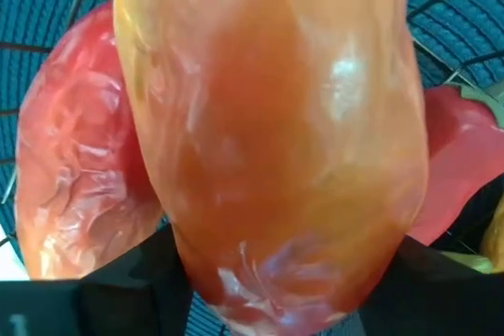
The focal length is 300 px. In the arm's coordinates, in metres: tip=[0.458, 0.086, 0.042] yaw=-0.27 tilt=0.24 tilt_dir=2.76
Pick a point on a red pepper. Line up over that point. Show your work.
Red pepper: at (473, 134)
Where the gripper would land: (266, 221)
Error right in the image ≈ 0.064 m
Error up in the image ≈ 0.032 m
Image right, in the arm's axes = (cos(yaw), sin(yaw)) = (cos(-0.27), sin(-0.27)) = (0.964, -0.267)
Image up, in the arm's axes = (-sin(yaw), cos(yaw)) = (0.267, 0.964)
Move = error right × image right + error up × image up = 0.064 × (0.964, -0.267) + 0.032 × (0.267, 0.964) = (0.070, 0.014) m
New position = tip + move = (0.458, 0.086) + (0.070, 0.014) = (0.528, 0.100) m
Distance to move = √(0.070² + 0.014²) = 0.071 m
Lined up to begin with (within 0.02 m)? 0.071 ≥ 0.02, so no
